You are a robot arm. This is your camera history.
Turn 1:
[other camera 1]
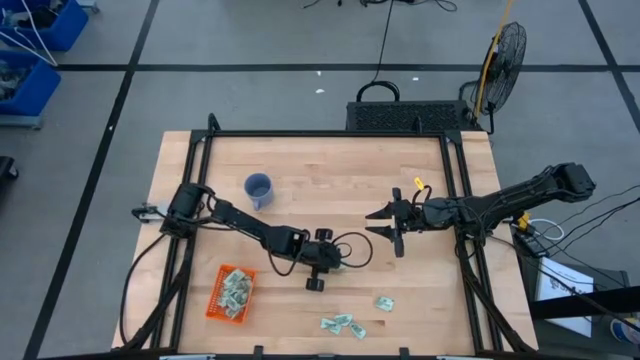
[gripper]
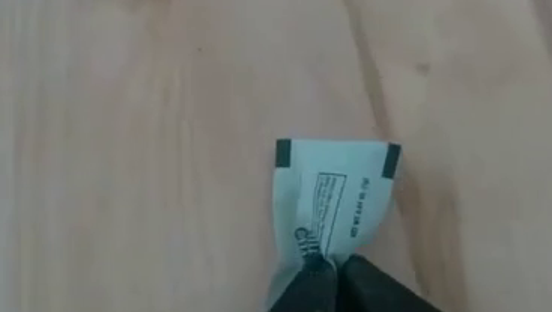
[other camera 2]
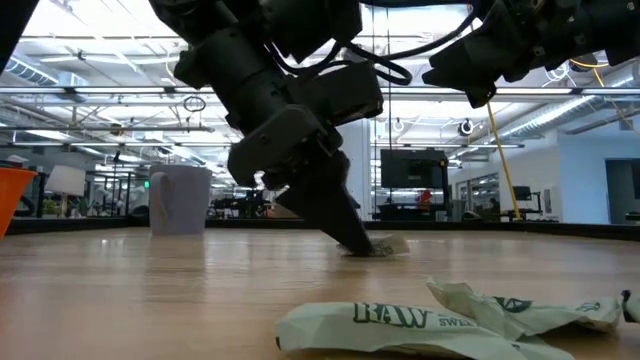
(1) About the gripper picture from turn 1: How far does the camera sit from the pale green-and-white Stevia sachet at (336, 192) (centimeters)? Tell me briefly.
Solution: About 10.6 cm from the camera.
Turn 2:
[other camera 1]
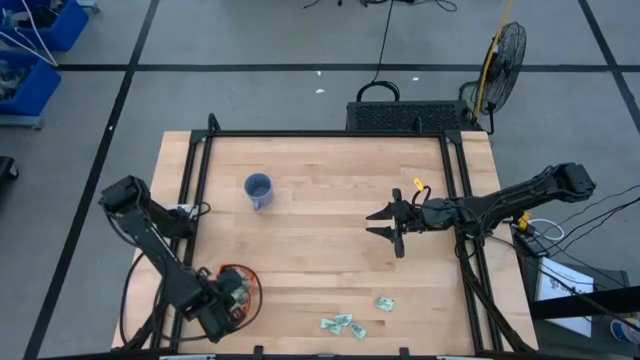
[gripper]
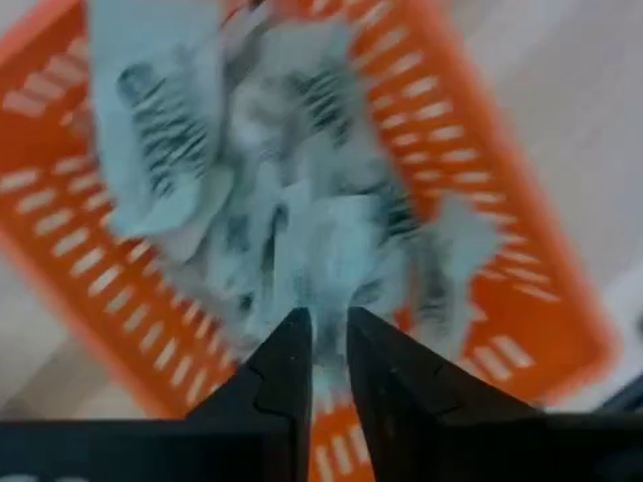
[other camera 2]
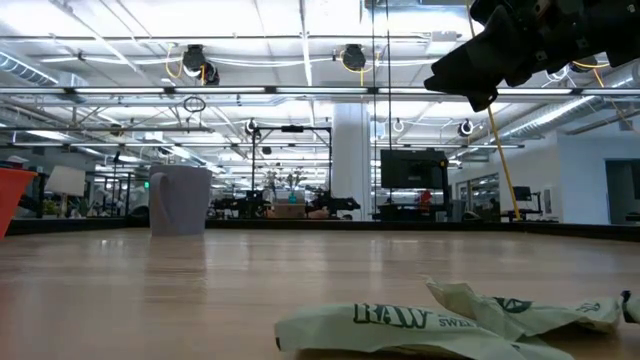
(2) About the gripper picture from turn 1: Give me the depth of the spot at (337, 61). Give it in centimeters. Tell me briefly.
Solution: Somewhere near 12.5 cm.
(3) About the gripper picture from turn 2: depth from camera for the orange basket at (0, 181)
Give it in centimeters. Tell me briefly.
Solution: Depth: 9.9 cm.
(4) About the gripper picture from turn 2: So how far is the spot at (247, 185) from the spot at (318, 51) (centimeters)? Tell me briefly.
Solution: approx 4.3 cm
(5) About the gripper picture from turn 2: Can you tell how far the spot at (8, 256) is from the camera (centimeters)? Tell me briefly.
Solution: Looks like 9.4 cm.
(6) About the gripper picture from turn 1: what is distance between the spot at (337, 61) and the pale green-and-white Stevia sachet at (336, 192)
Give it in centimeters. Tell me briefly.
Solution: It comes to 3.7 cm.
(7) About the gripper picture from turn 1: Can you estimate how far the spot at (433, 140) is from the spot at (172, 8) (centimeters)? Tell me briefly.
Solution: Estimated: 7.8 cm.
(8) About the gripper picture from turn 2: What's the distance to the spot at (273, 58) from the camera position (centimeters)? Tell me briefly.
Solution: Depth: 12.3 cm.
